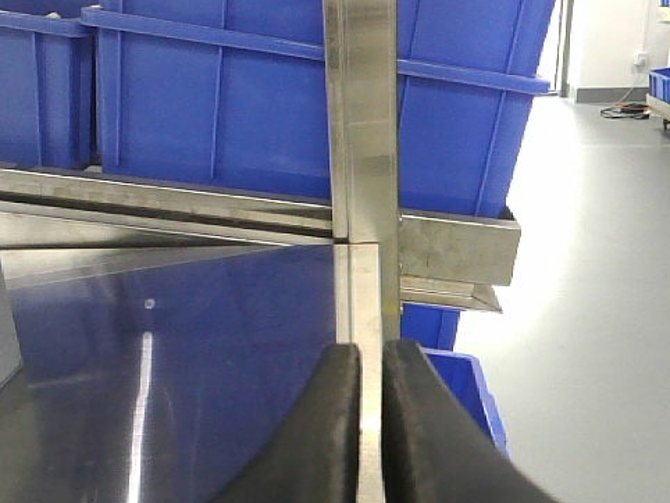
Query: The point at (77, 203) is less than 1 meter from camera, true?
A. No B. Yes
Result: B
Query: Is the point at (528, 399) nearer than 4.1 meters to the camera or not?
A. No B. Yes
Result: B
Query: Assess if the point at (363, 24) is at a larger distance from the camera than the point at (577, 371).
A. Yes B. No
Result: B
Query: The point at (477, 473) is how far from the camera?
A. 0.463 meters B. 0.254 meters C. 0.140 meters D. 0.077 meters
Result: D
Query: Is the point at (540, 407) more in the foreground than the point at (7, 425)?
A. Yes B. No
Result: B
